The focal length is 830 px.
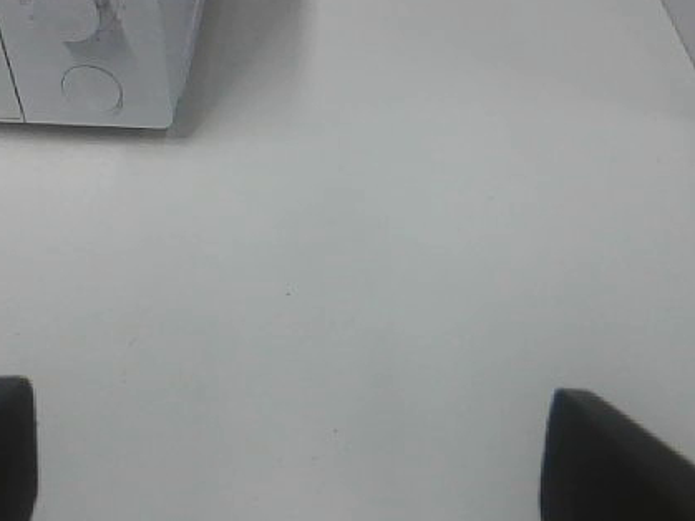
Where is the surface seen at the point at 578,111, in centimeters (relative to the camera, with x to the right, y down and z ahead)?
(15.5, -10.1, 56.9)

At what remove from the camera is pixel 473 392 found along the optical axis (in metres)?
0.415

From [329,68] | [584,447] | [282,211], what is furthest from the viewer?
[329,68]

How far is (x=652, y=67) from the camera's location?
23.94 inches

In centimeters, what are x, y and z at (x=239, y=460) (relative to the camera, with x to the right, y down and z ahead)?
(-5.0, 9.1, 38.2)

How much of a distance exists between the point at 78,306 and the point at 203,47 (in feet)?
0.798

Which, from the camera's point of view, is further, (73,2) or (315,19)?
(315,19)

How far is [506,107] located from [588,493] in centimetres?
48.2

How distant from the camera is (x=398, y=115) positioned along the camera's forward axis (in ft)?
1.823

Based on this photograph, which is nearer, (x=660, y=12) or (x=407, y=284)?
(x=407, y=284)

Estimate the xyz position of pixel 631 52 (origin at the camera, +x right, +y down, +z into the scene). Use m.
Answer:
(0.207, -0.153, 0.619)

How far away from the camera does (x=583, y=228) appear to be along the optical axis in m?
0.496

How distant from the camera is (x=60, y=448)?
1.245 feet

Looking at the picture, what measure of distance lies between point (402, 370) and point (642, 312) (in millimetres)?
138

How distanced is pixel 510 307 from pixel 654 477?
0.359 meters

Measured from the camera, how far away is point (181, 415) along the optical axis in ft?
1.297

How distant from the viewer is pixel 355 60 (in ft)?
1.948

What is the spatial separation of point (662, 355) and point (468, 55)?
0.879 feet

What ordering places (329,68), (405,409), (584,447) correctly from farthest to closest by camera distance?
1. (329,68)
2. (405,409)
3. (584,447)

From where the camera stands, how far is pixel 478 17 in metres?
0.640

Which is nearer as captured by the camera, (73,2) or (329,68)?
(73,2)

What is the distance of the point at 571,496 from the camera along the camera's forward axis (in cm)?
11.6

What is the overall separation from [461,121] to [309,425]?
0.251 metres
